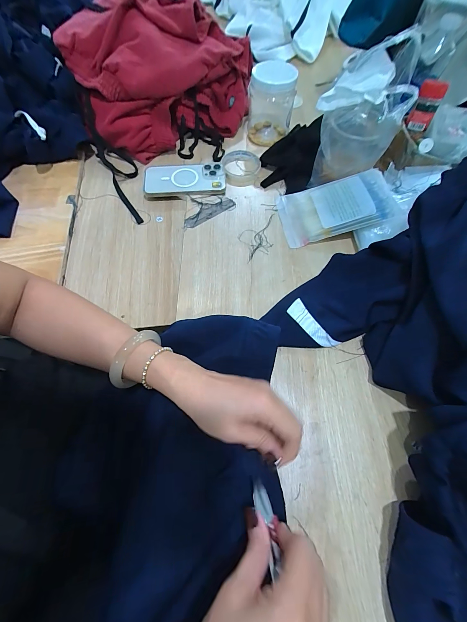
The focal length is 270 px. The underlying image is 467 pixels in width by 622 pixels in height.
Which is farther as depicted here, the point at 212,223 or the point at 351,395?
the point at 212,223

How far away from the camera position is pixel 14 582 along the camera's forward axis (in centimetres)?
23.8

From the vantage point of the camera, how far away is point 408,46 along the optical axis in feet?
1.204

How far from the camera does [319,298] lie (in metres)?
0.379

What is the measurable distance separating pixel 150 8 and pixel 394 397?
83.3 cm

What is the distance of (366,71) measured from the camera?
0.382m

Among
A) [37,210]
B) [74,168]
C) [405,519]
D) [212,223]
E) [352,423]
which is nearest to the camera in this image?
[405,519]

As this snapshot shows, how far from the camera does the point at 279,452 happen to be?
0.844ft

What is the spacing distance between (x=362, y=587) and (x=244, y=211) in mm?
508

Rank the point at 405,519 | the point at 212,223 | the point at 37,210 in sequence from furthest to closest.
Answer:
1. the point at 37,210
2. the point at 212,223
3. the point at 405,519

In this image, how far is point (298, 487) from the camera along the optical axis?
30.1cm

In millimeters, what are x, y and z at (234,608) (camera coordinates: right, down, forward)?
(0, 191, 172)

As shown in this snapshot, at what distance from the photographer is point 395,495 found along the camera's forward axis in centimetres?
29.7

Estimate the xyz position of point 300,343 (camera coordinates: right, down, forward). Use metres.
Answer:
(0.091, 0.045, 0.365)

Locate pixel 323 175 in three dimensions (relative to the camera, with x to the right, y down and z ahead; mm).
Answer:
(168, -254, 500)

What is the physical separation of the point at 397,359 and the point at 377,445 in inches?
4.17

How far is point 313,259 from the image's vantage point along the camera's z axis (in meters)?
0.428

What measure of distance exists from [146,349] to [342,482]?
266 mm

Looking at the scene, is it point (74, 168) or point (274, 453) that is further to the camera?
point (74, 168)

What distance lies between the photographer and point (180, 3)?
0.532m

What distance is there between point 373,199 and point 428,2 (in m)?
0.373

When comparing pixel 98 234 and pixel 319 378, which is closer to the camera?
pixel 319 378

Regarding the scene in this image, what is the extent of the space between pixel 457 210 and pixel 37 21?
96.0cm
